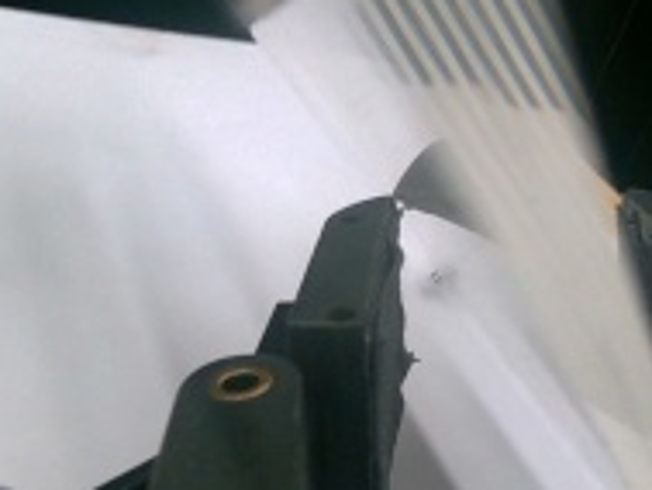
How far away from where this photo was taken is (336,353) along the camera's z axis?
0.247 ft

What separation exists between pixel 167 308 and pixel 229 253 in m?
0.053

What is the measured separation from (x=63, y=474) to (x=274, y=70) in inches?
15.35

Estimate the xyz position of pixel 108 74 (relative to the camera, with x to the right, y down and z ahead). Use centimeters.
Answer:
(-13.9, -11.2, 51.2)

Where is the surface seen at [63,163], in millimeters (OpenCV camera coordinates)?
(-134, -43, 415)

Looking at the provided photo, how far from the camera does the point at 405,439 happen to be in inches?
12.23

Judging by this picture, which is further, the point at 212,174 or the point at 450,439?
the point at 212,174

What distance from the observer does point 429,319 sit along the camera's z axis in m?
0.381

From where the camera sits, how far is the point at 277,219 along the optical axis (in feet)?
1.383

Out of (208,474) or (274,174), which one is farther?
(274,174)

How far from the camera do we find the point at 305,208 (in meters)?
0.438

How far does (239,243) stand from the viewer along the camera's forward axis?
0.394 metres

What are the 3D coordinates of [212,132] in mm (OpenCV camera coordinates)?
(-69, -71, 481)

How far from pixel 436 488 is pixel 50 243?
0.202m

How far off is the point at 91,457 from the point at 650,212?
231mm

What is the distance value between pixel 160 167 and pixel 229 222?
0.190 ft

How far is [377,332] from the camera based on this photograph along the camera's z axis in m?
0.079

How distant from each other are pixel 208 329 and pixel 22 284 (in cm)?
7.7

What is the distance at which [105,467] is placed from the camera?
0.272 metres

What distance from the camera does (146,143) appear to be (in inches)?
17.85

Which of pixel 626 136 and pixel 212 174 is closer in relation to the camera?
pixel 212 174

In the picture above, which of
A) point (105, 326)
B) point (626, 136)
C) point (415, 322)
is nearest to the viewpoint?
point (105, 326)

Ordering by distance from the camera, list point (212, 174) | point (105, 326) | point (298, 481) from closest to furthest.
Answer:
point (298, 481) → point (105, 326) → point (212, 174)
